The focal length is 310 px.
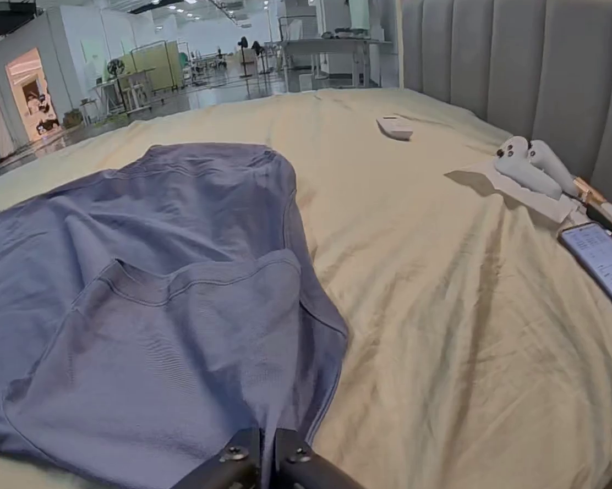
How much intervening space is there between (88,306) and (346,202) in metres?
0.258

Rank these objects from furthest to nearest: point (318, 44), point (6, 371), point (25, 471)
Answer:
point (318, 44) → point (6, 371) → point (25, 471)

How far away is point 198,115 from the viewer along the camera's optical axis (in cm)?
81.9

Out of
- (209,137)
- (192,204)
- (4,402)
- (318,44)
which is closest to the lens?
(4,402)

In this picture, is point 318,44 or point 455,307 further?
point 318,44

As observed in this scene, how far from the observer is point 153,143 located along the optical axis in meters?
0.623

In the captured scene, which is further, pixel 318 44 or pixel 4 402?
pixel 318 44

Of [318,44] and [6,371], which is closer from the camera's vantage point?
[6,371]

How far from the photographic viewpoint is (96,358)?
161 mm

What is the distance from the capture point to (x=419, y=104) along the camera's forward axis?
2.473 feet

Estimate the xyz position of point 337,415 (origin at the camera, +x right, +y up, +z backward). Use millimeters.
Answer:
(18, -86, -143)

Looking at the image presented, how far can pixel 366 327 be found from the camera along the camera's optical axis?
0.191 m

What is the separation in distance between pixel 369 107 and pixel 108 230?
0.647 metres

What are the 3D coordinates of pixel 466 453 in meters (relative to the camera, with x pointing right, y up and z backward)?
(0.086, -0.100, -0.121)

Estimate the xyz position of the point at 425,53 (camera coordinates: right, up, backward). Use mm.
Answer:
(371, 591, -813)

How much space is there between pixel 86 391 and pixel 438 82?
100.8 cm

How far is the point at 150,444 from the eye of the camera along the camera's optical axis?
12.1 centimetres

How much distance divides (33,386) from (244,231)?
0.215 metres

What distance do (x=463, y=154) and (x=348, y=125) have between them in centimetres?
22.4

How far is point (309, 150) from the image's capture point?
46.5 centimetres

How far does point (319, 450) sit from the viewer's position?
0.418ft

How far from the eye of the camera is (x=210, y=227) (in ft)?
0.967

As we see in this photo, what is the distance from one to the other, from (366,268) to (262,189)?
145 millimetres
